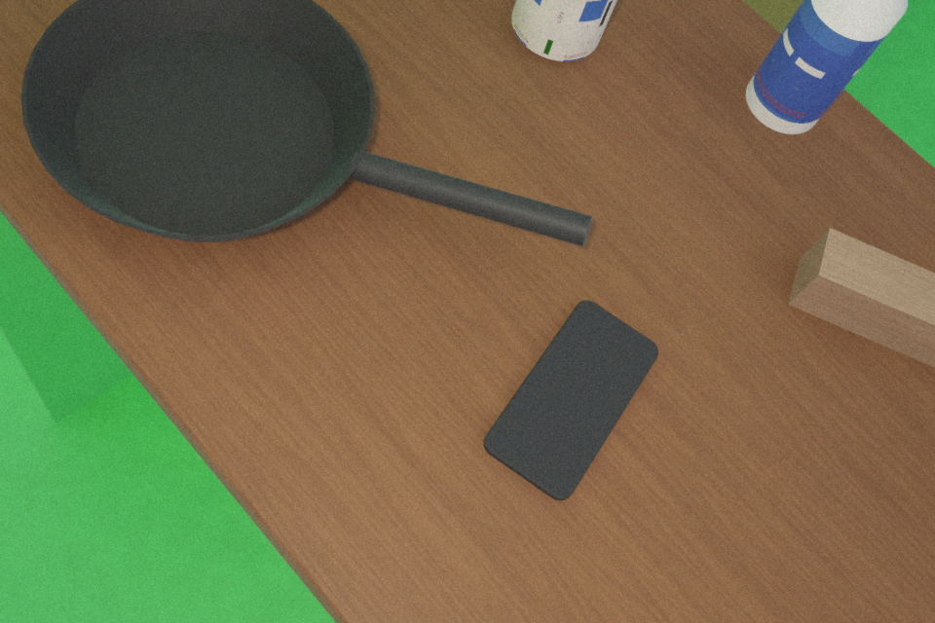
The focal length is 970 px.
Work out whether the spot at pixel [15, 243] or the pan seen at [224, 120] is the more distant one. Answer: the spot at pixel [15, 243]
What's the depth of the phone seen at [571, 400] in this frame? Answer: 66.7 centimetres
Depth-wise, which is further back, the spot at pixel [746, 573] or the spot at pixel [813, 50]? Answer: the spot at pixel [813, 50]
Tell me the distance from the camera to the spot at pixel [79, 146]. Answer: 69.2 centimetres
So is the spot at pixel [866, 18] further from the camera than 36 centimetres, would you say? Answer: yep
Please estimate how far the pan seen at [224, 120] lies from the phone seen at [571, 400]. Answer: 33.0 centimetres
